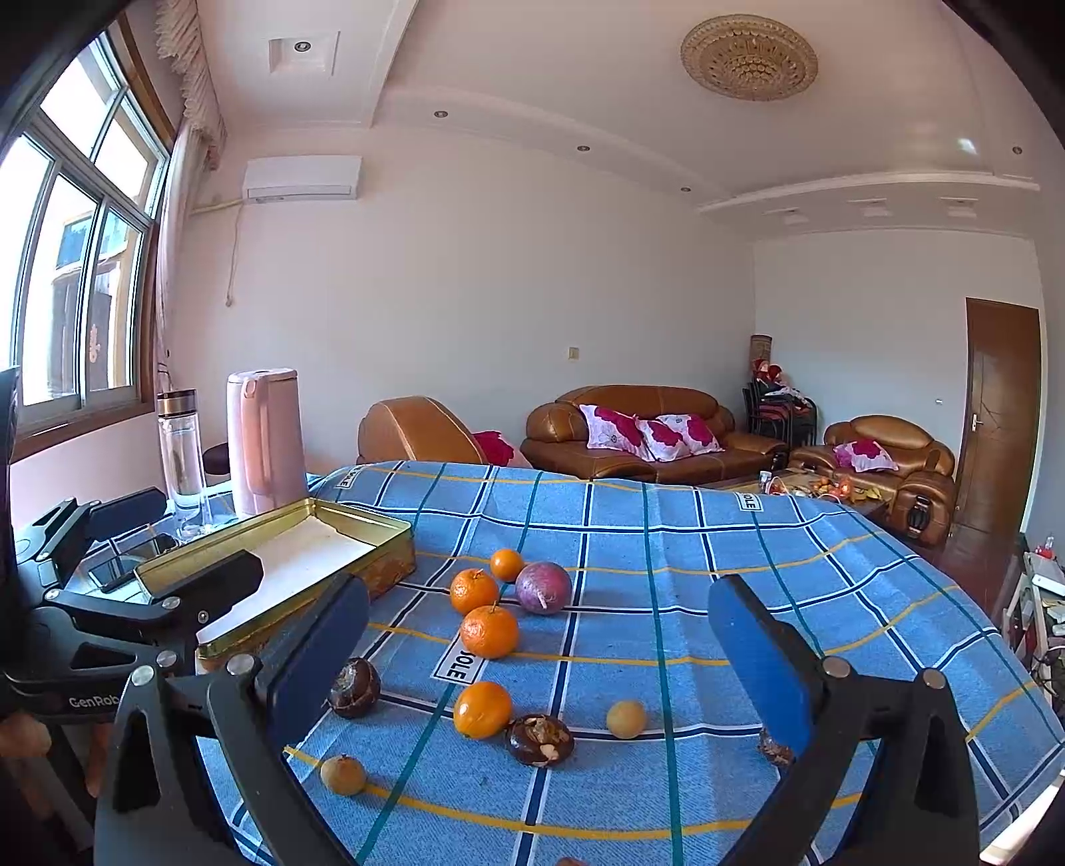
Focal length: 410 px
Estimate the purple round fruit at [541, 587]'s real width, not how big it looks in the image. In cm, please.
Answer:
It's about 5.1 centimeters across.
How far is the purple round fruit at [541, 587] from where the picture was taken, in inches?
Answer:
13.7 inches, roughly.
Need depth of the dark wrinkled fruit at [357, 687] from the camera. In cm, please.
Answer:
Close to 22.0 centimeters.
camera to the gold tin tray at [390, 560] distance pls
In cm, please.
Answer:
39.3 centimeters from the camera.
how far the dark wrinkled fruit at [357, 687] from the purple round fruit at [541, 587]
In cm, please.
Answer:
It's about 18.1 centimeters.
